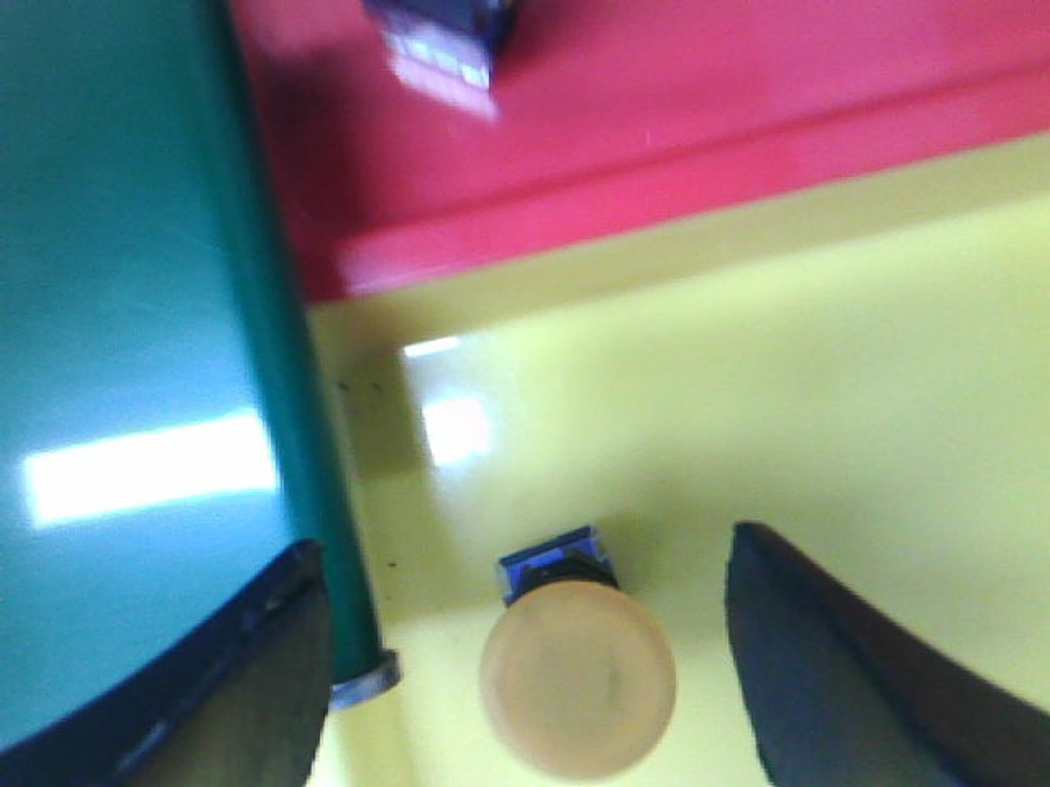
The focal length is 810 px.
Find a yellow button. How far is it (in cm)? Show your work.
Location: (578, 664)
Edge pixels: (481, 679), (675, 679)
Size in the image = 675 − 481 = 194 px
Physical size ≈ 3.8 cm
Depth = focal length × physical size ÷ size in the image = 810 × 3.8 ÷ 194 = 15.9 cm
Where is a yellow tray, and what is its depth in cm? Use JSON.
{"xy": [817, 361], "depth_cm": 23.0}
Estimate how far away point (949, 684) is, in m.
0.073
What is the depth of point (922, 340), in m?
0.229
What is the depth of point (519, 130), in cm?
23.2
